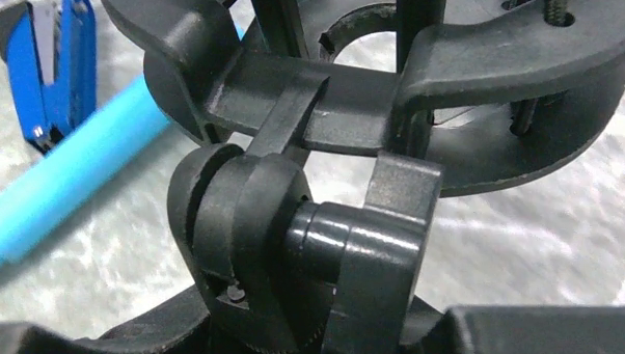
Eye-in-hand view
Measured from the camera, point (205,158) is 6.8 centimeters away.
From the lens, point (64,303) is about 25.1 centimeters away.
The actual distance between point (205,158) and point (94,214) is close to 24.4 centimeters.
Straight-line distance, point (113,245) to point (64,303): 4.0 centimeters.
